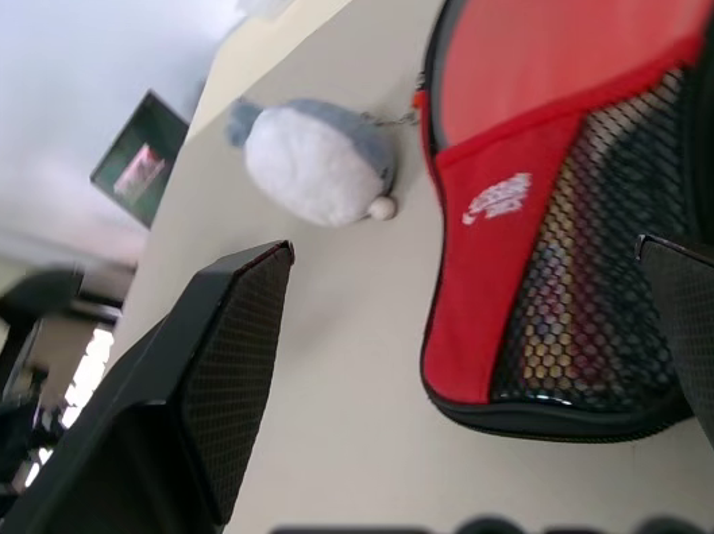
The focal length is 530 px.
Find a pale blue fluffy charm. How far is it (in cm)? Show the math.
Location: (320, 159)
Edge pixels: (246, 161), (395, 164)
Apparent span = sqrt((395 - 246)^2 + (164 - 161)^2) = 149 px
Actual span ≈ 8.4 cm
Distance = focal length * actual span / apparent span = 530 * 8.4 / 149 = 29.9 cm
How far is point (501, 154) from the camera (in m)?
0.224
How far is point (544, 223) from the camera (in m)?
0.191
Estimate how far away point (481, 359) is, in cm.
18.8
